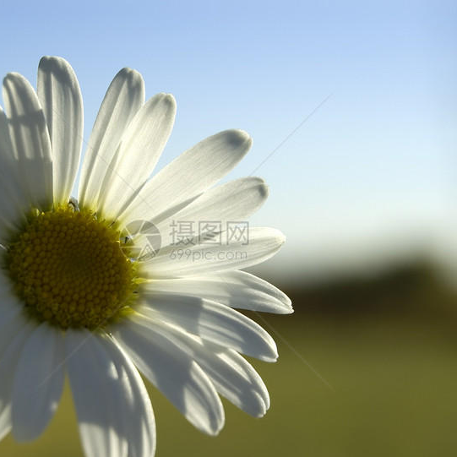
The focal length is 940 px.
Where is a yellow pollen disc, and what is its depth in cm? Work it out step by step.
Position in the image: (71, 269)
Edges: (19, 234), (123, 307)
Apparent size = √((123 − 19)² + (307 − 234)²) = 127 px
True size ≈ 1.5 cm
Depth = focal length × true size / apparent size = 940 × 1.5 / 127 = 11.1 cm
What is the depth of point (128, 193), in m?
0.116
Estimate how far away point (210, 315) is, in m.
0.108
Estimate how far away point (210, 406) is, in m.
0.102
